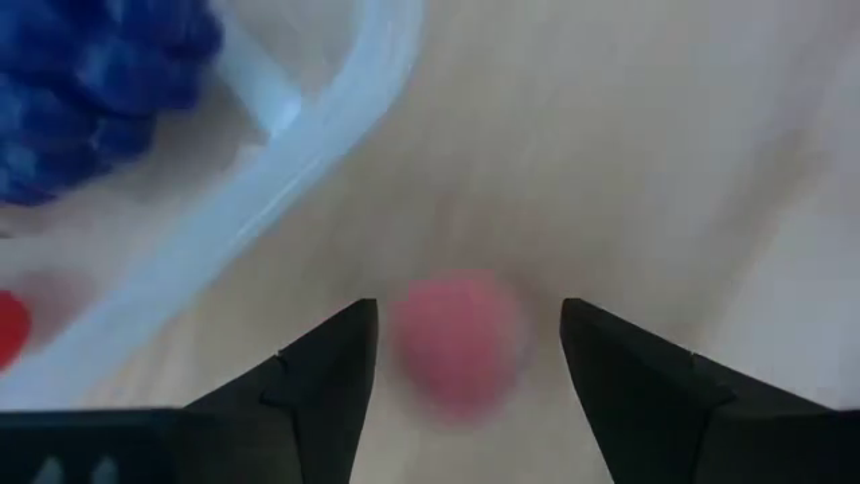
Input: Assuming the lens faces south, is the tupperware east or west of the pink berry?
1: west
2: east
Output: 2
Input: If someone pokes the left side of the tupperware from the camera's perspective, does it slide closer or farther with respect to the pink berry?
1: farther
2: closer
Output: 2
